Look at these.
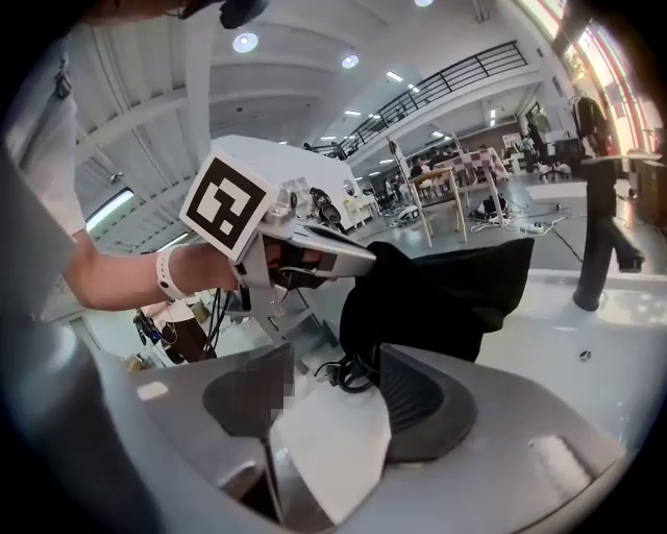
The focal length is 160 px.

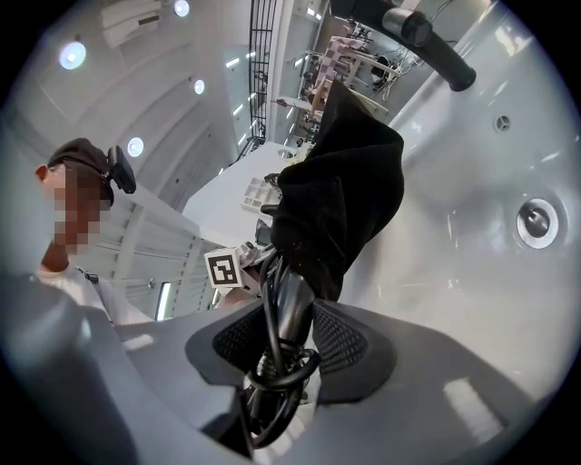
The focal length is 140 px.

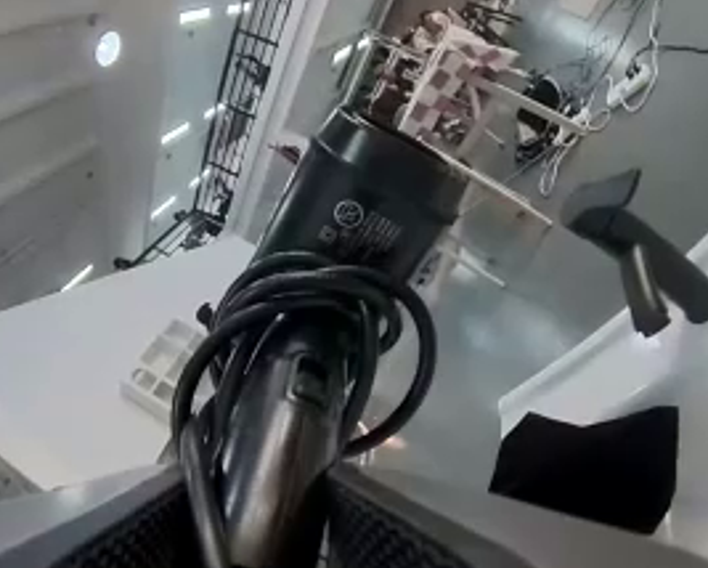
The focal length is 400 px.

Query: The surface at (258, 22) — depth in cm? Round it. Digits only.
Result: 570
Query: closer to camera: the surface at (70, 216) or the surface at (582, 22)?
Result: surface at (582, 22)
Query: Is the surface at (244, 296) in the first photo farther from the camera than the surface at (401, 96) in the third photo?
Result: no
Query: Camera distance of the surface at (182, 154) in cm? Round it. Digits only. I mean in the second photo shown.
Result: 469
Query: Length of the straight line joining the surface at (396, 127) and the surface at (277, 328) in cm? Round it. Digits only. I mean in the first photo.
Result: 680
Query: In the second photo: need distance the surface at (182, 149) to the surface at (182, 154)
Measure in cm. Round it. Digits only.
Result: 25
